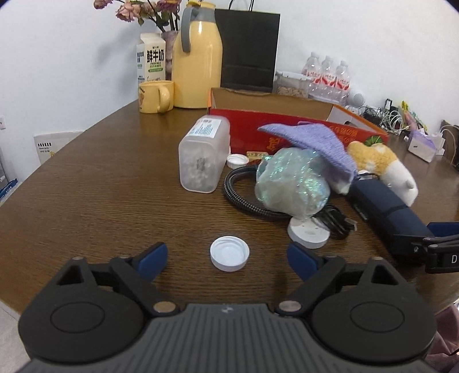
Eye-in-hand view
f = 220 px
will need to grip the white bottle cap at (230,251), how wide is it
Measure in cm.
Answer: 3.0 cm
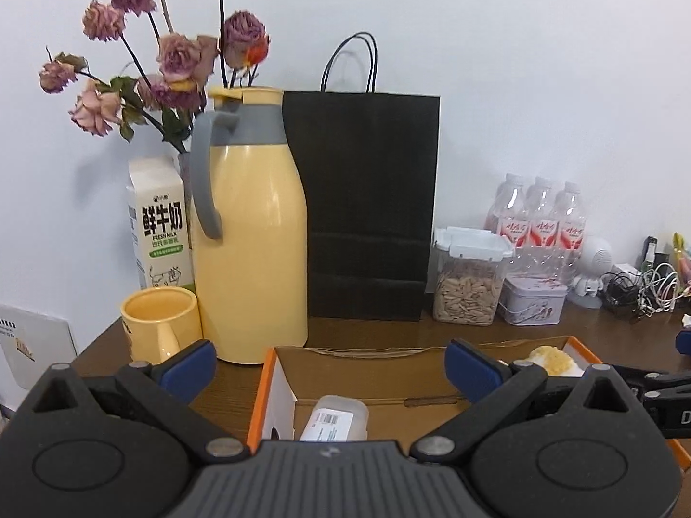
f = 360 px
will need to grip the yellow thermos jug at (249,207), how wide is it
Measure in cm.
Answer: 13.0 cm
